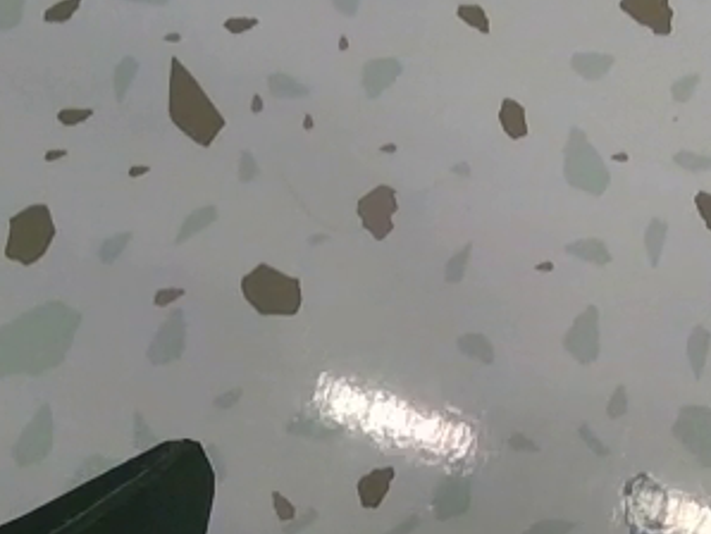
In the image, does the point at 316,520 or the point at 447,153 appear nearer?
the point at 316,520

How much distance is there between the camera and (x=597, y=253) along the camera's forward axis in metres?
0.266

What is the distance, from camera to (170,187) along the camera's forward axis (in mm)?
296

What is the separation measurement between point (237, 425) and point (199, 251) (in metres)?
0.054

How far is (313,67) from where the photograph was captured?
0.302 metres

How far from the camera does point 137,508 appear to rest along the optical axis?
12.7cm

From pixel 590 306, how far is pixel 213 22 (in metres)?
0.151

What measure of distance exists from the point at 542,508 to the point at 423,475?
3.4 cm

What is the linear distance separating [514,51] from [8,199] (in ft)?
0.526

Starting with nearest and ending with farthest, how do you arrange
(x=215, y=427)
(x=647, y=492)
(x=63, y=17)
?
(x=647, y=492) → (x=215, y=427) → (x=63, y=17)

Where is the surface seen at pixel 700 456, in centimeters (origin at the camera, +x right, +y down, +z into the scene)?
(9.4, 5.2, 24.2)

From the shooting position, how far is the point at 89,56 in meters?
0.316

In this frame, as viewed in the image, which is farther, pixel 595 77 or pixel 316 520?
pixel 595 77

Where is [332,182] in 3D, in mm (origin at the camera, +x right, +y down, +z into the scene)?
(-6, -25, 288)

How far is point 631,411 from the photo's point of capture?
0.250 metres

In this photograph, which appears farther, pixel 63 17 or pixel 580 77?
pixel 63 17

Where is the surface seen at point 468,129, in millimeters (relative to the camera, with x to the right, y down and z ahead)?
(35, -42, 286)

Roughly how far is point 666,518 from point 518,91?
0.136 m

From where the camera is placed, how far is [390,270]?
10.83 inches

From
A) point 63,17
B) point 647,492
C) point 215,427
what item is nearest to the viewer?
point 647,492

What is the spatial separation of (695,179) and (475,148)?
0.220ft

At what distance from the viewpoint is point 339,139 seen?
29.2 cm

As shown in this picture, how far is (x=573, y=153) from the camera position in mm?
278
